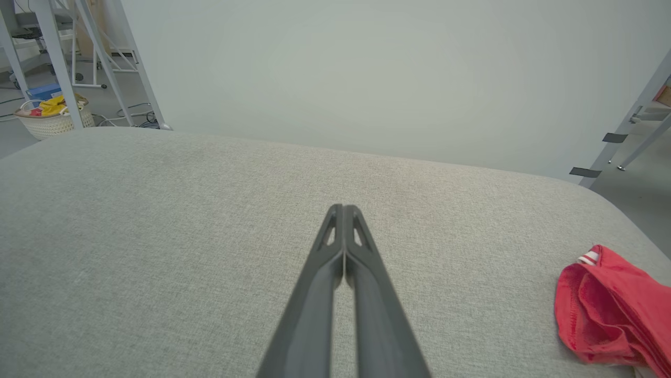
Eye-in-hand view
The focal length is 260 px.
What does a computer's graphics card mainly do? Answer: It renders images for display.
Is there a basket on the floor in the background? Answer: Yes, at the upper left.
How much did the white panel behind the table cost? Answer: The photo can't tell.
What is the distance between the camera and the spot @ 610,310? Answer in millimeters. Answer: 205
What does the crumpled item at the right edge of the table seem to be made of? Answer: Fabric.
